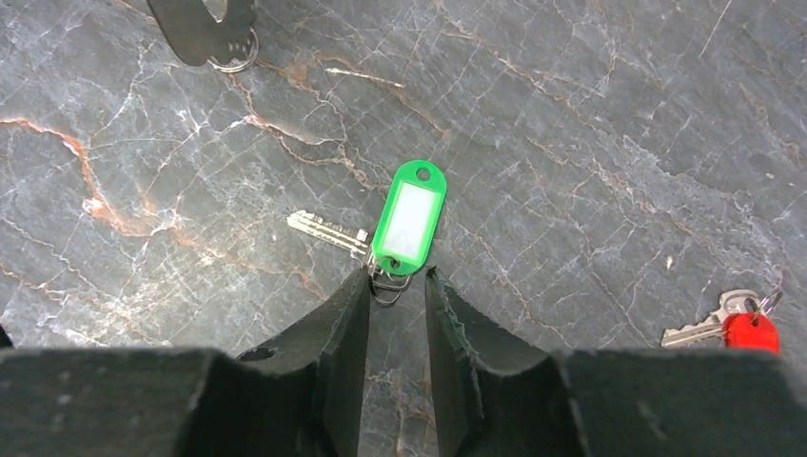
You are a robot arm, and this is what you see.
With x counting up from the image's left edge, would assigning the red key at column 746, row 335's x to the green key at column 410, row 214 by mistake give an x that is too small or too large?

Too large.

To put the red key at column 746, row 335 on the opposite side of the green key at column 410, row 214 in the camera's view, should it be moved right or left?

Left.

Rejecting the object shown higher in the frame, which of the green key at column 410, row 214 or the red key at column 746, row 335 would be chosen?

The red key.

